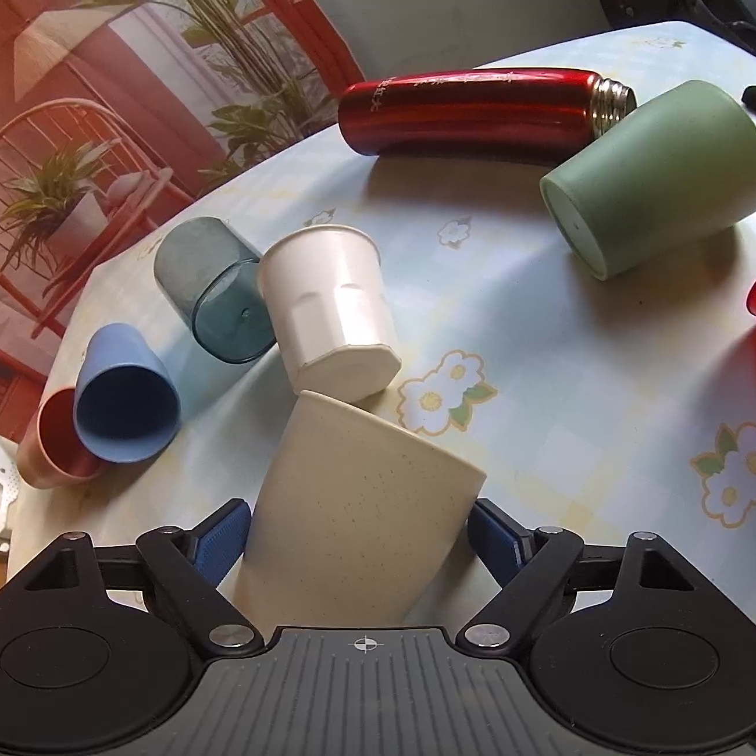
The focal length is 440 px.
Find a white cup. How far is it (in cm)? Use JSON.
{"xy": [334, 313], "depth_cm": 17.7}
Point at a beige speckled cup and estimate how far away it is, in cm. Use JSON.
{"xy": [355, 510], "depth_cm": 11.5}
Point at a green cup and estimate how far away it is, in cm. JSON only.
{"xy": [664, 174], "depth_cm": 12.1}
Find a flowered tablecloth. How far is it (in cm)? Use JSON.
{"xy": [584, 371], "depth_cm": 16.6}
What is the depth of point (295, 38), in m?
0.685
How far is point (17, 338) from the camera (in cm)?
71.9
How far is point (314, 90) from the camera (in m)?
0.795
